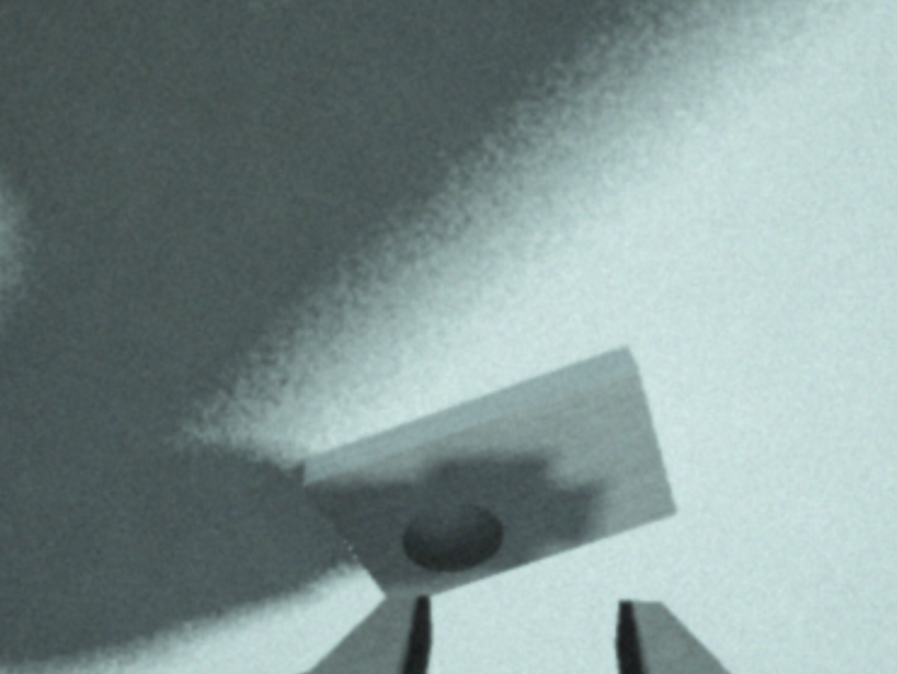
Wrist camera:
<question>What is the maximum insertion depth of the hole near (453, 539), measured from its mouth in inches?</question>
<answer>~0.2 in.</answer>
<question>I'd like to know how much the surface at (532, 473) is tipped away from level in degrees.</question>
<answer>~0 deg.</answer>
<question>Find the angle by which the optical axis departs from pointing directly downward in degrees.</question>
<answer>~33 deg.</answer>
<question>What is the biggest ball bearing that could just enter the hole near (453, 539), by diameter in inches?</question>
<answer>~1.0 in.</answer>
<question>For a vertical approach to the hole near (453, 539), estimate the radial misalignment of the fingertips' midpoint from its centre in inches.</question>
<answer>~1.1 in.</answer>
